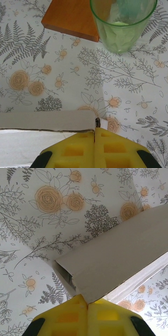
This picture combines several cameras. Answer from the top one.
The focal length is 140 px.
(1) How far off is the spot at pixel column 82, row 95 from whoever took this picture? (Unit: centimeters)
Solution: roughly 24 centimeters
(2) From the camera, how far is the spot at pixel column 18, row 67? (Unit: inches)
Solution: roughly 11 inches
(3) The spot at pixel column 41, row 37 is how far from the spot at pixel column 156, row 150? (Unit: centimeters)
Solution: roughly 29 centimeters
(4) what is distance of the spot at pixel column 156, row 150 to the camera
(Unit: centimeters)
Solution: roughly 20 centimeters
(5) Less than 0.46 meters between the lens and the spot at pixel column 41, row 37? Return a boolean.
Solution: true
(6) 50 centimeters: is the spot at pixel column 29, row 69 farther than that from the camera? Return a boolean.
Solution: false
